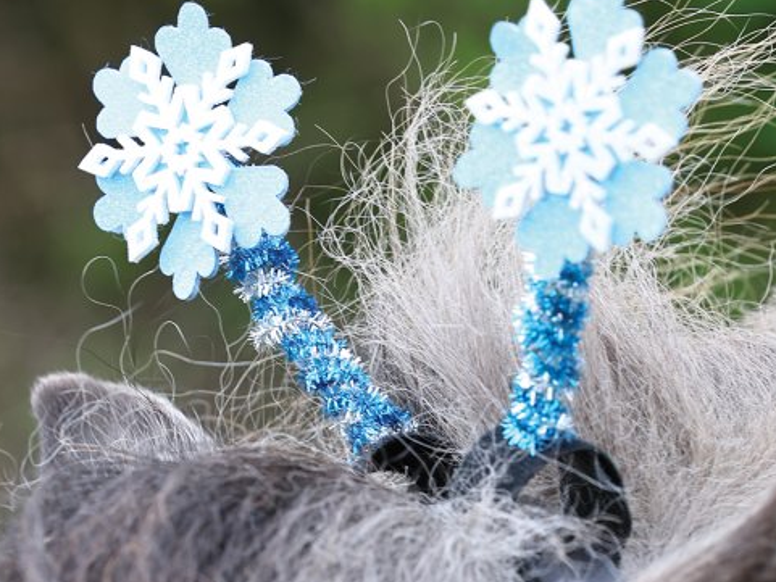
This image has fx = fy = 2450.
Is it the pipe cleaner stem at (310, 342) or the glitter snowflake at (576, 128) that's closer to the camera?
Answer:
The glitter snowflake
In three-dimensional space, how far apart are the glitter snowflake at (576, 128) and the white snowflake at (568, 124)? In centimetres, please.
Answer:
0.3 cm
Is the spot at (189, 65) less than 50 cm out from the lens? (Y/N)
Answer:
N
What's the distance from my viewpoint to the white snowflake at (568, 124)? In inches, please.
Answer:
24.9 in
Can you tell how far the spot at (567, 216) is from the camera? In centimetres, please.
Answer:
63.3 cm
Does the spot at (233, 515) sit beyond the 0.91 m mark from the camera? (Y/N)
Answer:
N
